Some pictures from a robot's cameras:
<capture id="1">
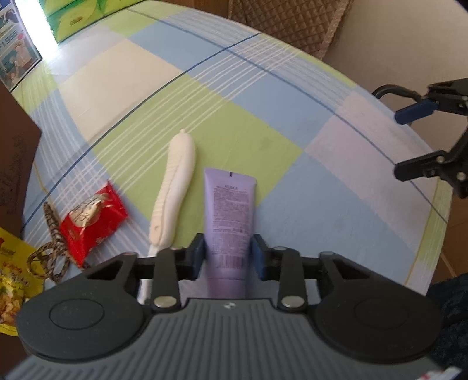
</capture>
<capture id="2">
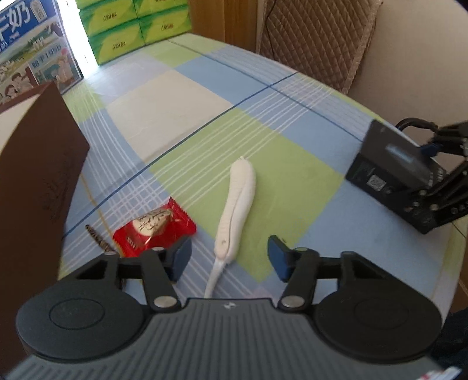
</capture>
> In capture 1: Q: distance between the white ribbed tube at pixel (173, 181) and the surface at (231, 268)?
around 9.2cm
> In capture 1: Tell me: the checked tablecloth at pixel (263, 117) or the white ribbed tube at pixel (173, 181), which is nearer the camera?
the white ribbed tube
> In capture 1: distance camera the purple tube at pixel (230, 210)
around 13.5cm
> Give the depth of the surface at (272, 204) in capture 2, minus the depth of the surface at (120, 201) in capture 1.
4.2cm
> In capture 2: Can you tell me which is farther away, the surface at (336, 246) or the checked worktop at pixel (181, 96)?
the checked worktop at pixel (181, 96)
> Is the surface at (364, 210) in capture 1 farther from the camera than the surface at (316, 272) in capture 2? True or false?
true
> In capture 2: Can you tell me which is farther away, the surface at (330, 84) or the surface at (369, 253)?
the surface at (330, 84)
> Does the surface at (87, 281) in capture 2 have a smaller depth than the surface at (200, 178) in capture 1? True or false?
true
